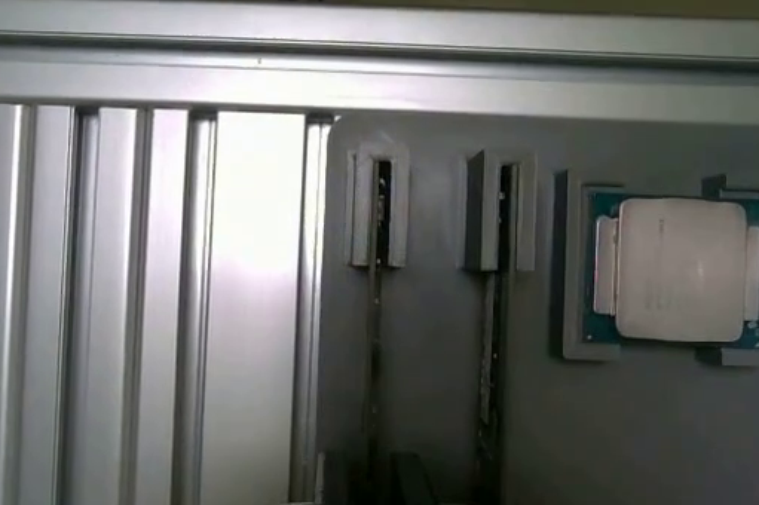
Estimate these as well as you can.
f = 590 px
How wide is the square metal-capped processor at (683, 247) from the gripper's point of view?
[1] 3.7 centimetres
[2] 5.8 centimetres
1
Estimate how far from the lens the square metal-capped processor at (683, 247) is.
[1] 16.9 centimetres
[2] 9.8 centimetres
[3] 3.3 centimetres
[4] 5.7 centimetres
1
